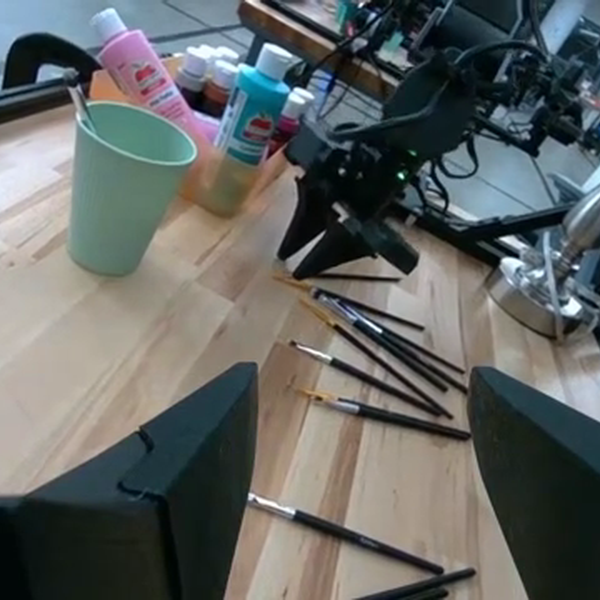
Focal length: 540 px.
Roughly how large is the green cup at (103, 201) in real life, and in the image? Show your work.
True size: about 12.4 cm
Edges: (73, 259), (151, 112)
Apparent size = sqrt((151 - 73)^2 + (259 - 112)^2) = 166 px
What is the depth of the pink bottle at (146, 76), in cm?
52.8
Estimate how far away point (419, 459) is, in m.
0.408
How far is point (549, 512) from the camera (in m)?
0.076
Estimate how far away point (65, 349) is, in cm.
33.9
